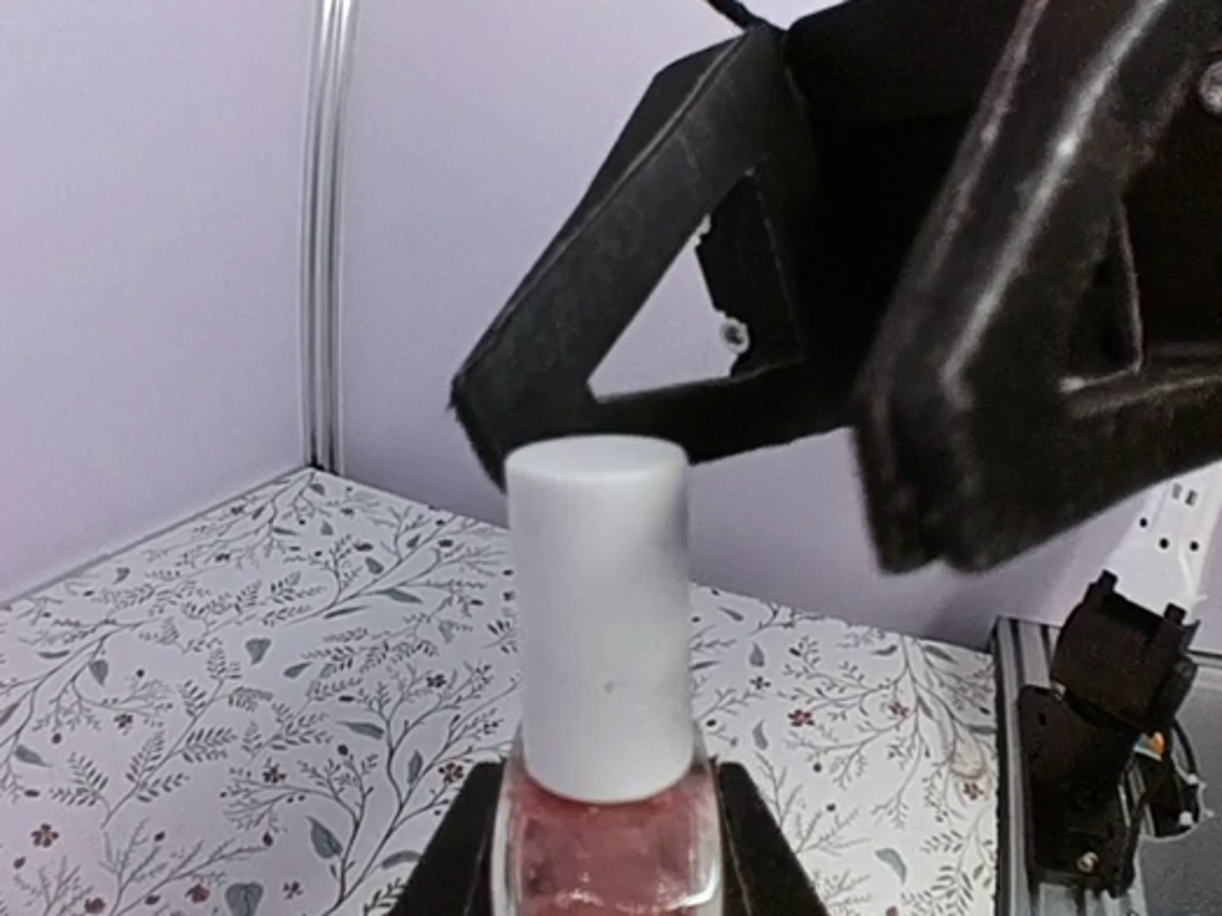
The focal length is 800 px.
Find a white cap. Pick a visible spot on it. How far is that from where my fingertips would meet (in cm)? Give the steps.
Where the fingertips would meet: at (607, 796), depth ≈ 9.4 cm
White cap: at (594, 498), depth ≈ 6.2 cm
Forward = object depth − fingertip depth = 6.2 − 9.4 = -3.2 cm
Right of the fingertips ≈ -0.1 cm
Down from the fingertips ≈ -4.4 cm
Straight-line distance = √(forward² + right² + down²) = √((-3.2)² + (-0.1)² + (-4.4)²) = 5.4 cm
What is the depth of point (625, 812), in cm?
6.5
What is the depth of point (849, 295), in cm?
12.6
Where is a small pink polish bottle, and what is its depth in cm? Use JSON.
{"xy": [608, 819], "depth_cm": 6.5}
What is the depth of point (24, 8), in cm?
43.9
